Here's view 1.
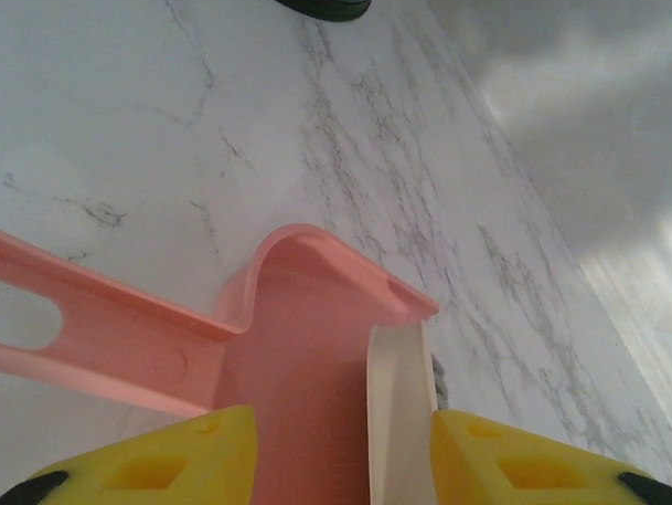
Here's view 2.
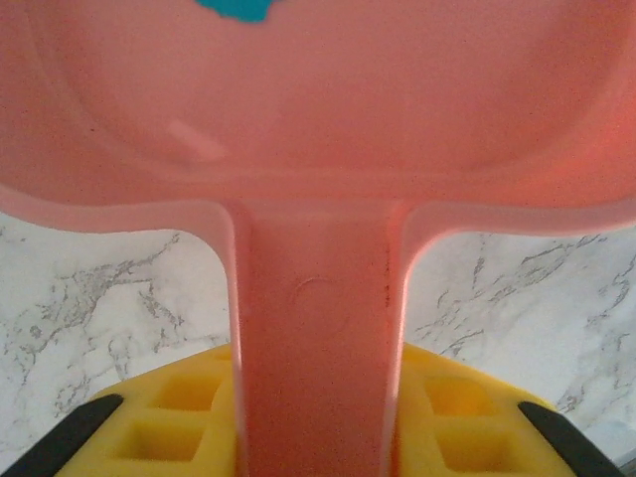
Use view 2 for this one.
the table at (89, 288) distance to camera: 13 centimeters
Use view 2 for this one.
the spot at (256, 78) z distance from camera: 9 centimeters
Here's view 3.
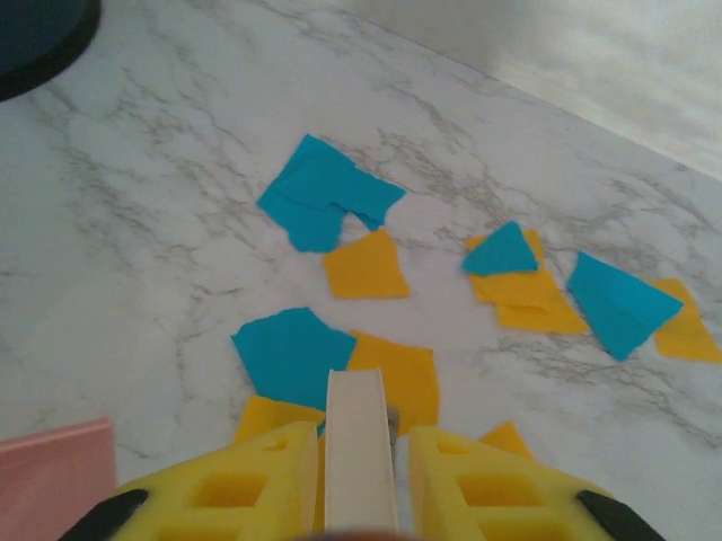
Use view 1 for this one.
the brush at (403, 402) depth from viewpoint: 15 centimeters
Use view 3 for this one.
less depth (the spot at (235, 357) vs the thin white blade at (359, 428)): The thin white blade at (359, 428)
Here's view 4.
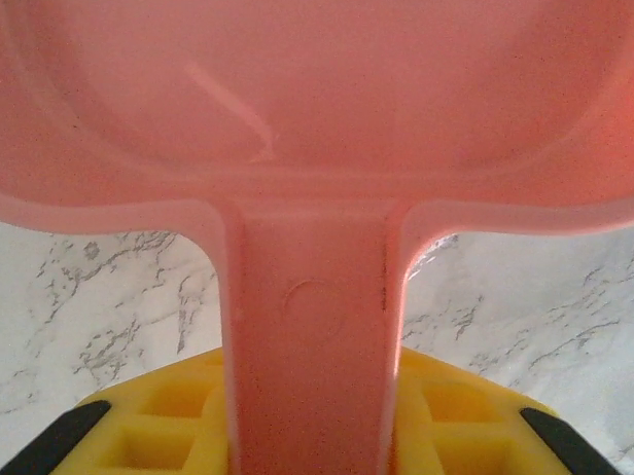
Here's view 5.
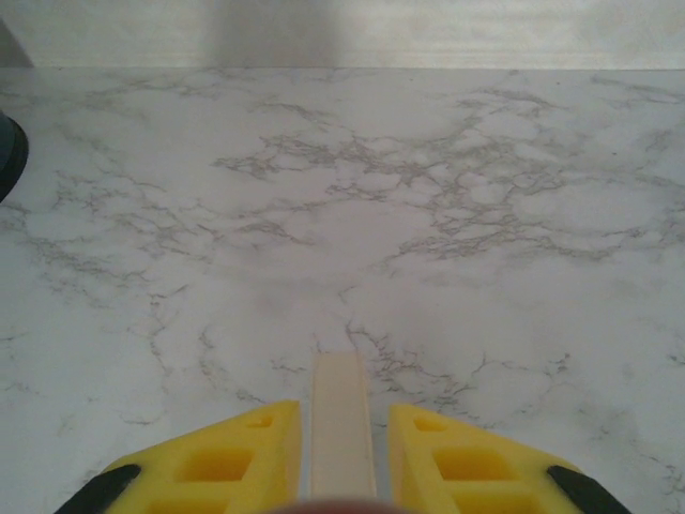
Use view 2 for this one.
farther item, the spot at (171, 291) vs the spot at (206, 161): The spot at (171, 291)
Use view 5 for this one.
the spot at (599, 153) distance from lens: 38 centimeters
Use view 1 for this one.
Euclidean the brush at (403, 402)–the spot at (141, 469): 10 centimeters
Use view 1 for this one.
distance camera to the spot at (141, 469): 7 centimeters
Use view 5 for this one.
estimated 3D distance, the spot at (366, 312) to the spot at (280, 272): 7 centimeters
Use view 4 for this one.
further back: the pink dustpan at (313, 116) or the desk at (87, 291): The desk
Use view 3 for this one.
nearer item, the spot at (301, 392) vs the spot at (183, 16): The spot at (301, 392)
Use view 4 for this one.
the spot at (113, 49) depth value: 8 centimeters
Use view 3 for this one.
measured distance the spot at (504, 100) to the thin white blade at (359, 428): 39 centimeters
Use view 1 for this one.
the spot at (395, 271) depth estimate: 25 centimeters
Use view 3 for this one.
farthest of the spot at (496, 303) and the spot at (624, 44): The spot at (624, 44)
